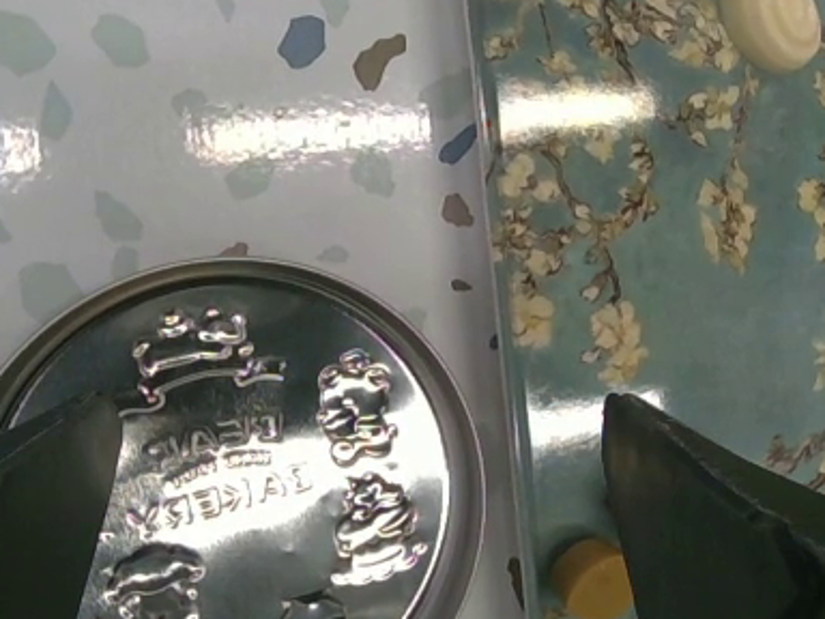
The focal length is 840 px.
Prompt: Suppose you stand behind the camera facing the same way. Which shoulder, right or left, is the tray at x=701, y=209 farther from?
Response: left

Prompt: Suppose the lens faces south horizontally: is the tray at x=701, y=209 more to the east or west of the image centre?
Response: west

